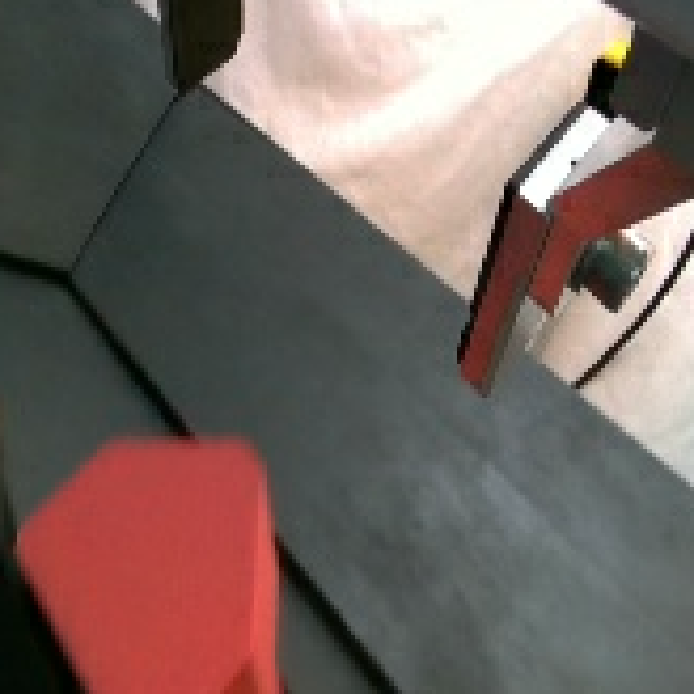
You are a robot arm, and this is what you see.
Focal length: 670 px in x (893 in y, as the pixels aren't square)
The surface at (x=327, y=10) and the surface at (x=154, y=552) are 0.596 meters apart.
As for the surface at (x=535, y=492) and the surface at (x=192, y=603), the farther away is the surface at (x=535, y=492).
The surface at (x=327, y=10) has a depth from the camera of 0.661 meters.
In the depth comparison of the surface at (x=421, y=234) and the surface at (x=103, y=327), the closer one is the surface at (x=103, y=327).
